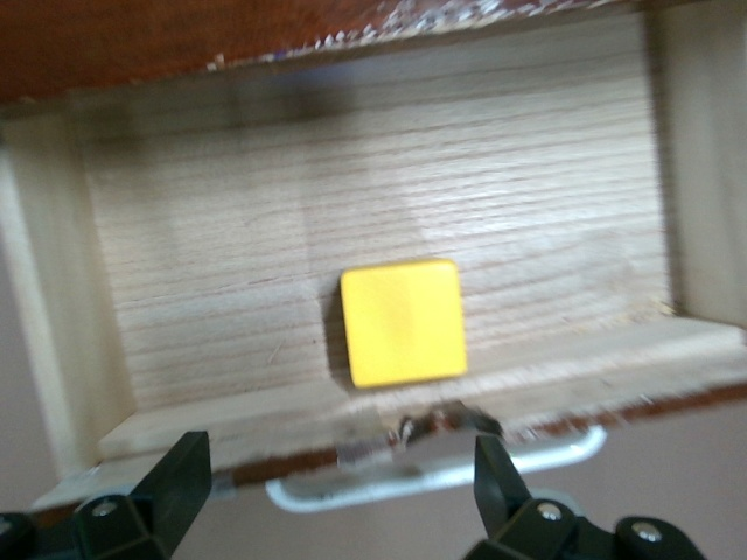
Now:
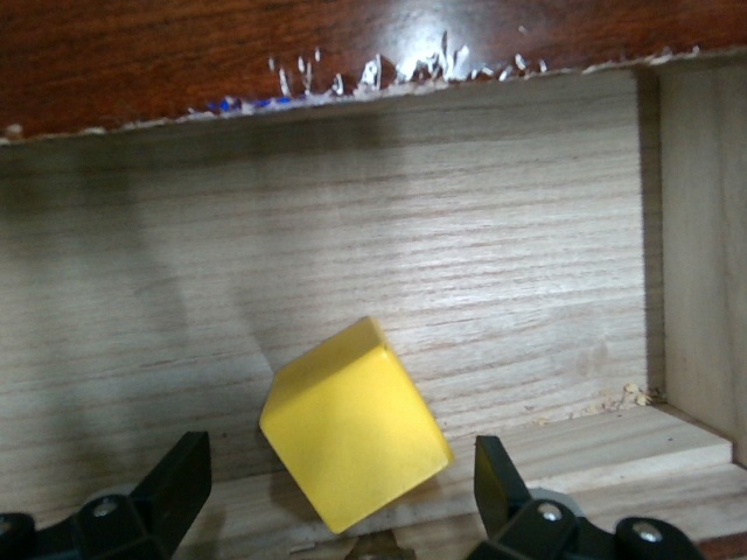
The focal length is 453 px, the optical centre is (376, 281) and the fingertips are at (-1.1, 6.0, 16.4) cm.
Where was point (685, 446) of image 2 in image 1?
[702, 333]
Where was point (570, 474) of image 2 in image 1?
[604, 355]
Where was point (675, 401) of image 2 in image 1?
[693, 309]
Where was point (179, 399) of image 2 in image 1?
[278, 311]
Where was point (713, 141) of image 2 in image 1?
[709, 80]
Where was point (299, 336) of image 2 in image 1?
[373, 257]
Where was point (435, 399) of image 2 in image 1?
[487, 310]
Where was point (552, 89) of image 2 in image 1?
[571, 50]
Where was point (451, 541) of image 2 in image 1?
[508, 401]
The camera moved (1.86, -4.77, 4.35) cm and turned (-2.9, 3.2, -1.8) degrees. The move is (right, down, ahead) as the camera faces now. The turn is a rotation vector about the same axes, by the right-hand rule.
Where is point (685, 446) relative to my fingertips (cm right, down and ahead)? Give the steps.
Match in image 1: (702, 333)
Lens distortion: small
Without the rotation = (702, 333) rotated by (2.9, -3.2, 1.8) degrees = (662, 318)
Parallax in y = 318 - 446 = -128 px
Pixels from centre = 318 - 281 = 37 px
Depth = (focal length · move down - pixels from centre · move ahead) / parallax = (453 · (-4.77) - 37 · 4.35) / (-128) = (-2160.81 - 160.95) / (-128) = -2321.76 / (-128) = 18.1 cm
Right of the camera ≈ 12.5 cm
Down from the camera ≈ 6.7 cm
From the fingertips = (right, down, depth) - fingertips = (12.5, 6.7, 18.1) - (-1.1, 6.0, 16.4) = (13.6, 0.7, 1.7) cm
Would closing now pinch that exact spot? no
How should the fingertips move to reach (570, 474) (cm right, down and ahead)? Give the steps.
Match in image 1: (604, 355)
Lens distortion: small
Without the rotation = (604, 355) rotated by (2.9, -3.2, 1.8) degrees = (570, 337)
Parallax in y = 337 - 474 = -137 px
Pixels from centre = 337 - 281 = 56 px
Depth = (focal length · move down - pixels from centre · move ahead) / parallax = (453 · (-4.77) - 56 · 4.35) / (-137) = (-2160.81 - 243.6) / (-137) = -2404.41 / (-137) = 17.6 cm
Right of the camera = (x - centre x) · depth / focal length = (570 - 376) · 17.6 / 453 = 7.5 cm
Down from the camera = (y - centre y) · depth / focal length = (474 - 281) · 17.6 / 453 = 7.5 cm
From the fingertips = (right, down, depth) - fingertips = (7.5, 7.5, 17.6) - (-1.1, 6.0, 16.4) = (8.6, 1.5, 1.2) cm
Would closing now pinch that exact spot? no
